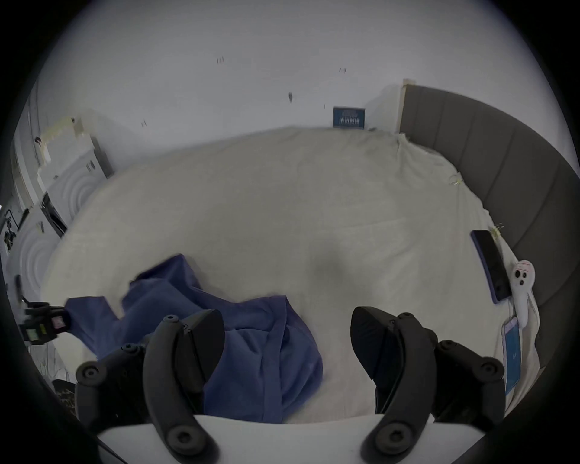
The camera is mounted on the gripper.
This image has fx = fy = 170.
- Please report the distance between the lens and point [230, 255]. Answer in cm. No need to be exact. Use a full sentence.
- Point [230, 255] sits 26 cm from the camera.
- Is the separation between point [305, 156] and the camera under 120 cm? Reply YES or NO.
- YES
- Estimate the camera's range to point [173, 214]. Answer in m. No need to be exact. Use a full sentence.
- Measured from the camera, point [173, 214] is 0.34 m away.
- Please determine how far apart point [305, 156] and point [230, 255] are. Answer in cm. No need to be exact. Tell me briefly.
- Straight-line distance, point [305, 156] to point [230, 255]: 37 cm.
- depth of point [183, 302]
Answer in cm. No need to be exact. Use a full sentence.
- The z-distance from the camera to point [183, 302] is 17 cm.
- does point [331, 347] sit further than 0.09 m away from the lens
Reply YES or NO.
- YES
